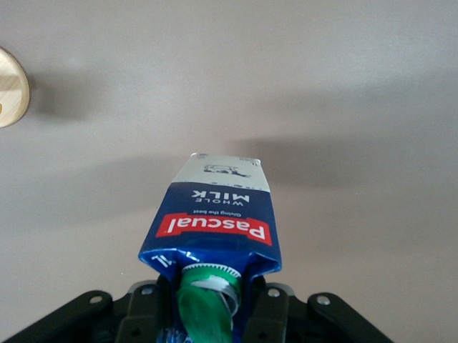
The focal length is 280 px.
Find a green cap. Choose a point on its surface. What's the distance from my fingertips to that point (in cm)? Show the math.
Where the fingertips would meet: pixel (213, 279), depth ≈ 16.4 cm
Green cap: pixel (204, 309), depth ≈ 11.4 cm
Forward = object depth - fingertip depth = 11.4 - 16.4 = -5.0 cm
Right of the fingertips ≈ -0.1 cm
Down from the fingertips ≈ -0.6 cm
Straight-line distance = sqrt(forward^2 + right^2 + down^2) = sqrt((-5.0)^2 + (-0.1)^2 + (-0.6)^2) = 5.0 cm
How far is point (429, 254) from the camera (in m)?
0.53
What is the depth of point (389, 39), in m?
0.42
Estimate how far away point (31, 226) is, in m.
0.50
